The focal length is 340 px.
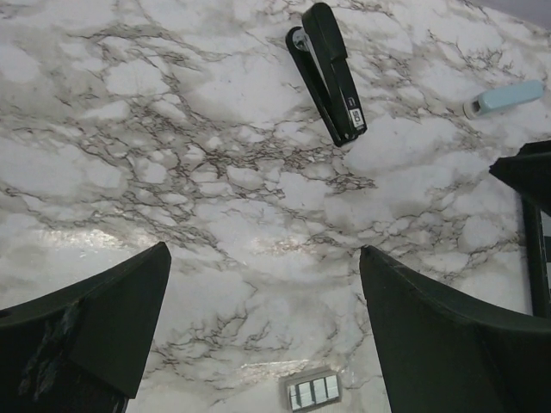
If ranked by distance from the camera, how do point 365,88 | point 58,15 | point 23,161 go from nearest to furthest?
point 23,161 → point 58,15 → point 365,88

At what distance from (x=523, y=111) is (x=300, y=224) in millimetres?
434

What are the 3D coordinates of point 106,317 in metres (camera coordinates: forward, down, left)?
(0.095, 0.030, 0.049)

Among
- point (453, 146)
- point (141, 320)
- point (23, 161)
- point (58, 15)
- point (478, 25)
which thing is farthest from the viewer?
point (478, 25)

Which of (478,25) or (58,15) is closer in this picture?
(58,15)

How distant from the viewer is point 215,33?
1.227ft

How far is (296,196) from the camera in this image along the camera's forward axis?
0.376 m

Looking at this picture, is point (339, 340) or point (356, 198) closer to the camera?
point (339, 340)

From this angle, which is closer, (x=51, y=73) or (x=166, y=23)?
(x=51, y=73)

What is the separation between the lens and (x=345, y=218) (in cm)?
39.3

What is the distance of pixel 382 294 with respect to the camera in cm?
11.9

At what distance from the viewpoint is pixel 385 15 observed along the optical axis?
1.522ft

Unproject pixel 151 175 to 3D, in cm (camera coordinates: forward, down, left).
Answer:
(32.9, -3.5, 12.4)

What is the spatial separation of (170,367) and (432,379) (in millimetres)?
285

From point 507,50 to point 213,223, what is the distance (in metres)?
0.552

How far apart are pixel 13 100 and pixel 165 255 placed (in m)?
0.269

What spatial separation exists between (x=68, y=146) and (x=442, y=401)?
343 mm

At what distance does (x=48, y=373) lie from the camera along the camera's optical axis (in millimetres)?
72

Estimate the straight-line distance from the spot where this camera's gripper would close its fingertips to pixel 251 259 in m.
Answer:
0.204

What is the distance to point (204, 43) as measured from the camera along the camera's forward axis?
36.8cm

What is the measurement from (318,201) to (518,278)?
323 mm

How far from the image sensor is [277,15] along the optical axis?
15.93 inches

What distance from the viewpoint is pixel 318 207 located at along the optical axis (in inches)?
15.10

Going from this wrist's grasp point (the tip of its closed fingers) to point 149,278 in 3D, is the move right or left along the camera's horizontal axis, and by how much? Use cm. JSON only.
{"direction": "left", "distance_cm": 4.2}

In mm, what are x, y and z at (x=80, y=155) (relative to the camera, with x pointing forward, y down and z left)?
(310, -51, 183)

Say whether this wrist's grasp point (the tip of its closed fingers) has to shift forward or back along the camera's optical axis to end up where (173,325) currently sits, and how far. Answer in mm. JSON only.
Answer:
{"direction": "forward", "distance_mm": 166}

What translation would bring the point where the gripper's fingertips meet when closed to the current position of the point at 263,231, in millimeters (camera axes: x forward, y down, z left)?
(209, 4, 8)
